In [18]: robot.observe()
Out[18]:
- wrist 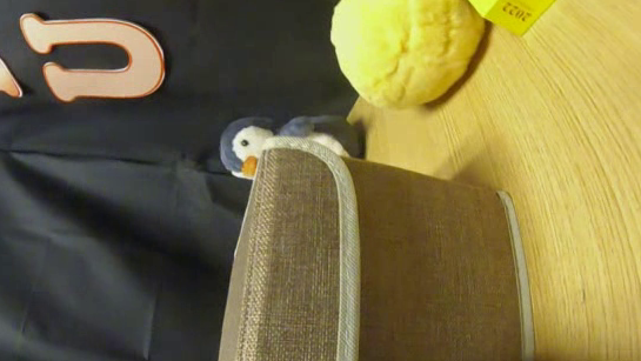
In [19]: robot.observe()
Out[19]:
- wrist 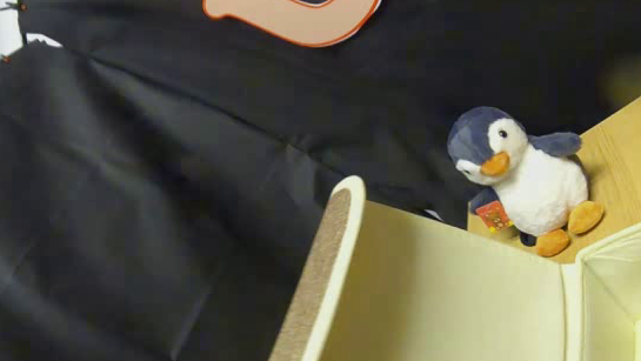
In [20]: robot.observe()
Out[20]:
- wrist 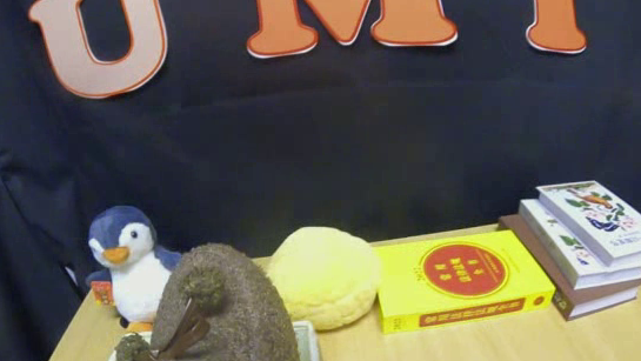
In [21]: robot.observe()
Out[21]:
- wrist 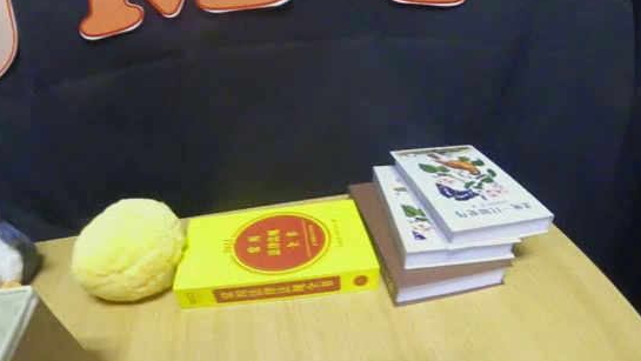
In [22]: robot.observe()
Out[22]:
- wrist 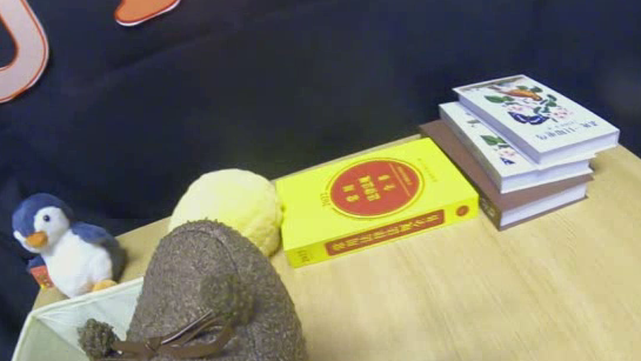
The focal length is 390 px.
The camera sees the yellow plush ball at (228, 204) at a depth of 48.4 cm.
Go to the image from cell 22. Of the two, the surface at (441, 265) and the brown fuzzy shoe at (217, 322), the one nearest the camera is the brown fuzzy shoe at (217, 322).
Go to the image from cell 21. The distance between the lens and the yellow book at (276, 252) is 51.0 cm.
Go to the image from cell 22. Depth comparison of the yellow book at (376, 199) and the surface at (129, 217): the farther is the surface at (129, 217).
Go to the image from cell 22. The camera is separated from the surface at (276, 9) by 61.0 cm.
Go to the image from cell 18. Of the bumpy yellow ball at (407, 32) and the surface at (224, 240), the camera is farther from the surface at (224, 240).
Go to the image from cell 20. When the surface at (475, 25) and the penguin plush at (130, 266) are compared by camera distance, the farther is the surface at (475, 25).
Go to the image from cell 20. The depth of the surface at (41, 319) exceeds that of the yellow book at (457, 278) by 22.1 cm.
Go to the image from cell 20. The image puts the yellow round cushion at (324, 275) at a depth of 47.9 cm.
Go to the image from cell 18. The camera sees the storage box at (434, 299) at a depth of 17.5 cm.
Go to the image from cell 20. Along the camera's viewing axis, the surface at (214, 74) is 67.1 cm out.
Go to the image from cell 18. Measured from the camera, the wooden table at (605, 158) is 17.4 cm away.
